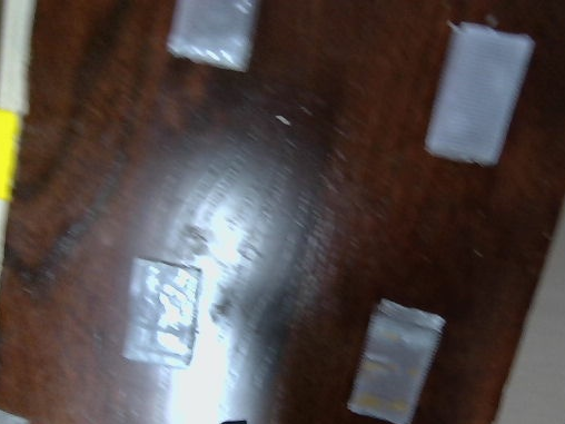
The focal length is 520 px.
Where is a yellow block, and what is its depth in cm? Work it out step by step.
Position in the image: (6, 119)
Edge pixels: (7, 111), (7, 199)
Span in the image = 199 - 111 = 88 px
Physical span ≈ 4.0 cm
Depth = focal length × physical span / span in the image = 520 × 4.0 / 88 = 23.6 cm
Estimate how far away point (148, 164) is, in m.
0.24
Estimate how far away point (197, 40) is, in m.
0.23
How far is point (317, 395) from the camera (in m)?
0.26
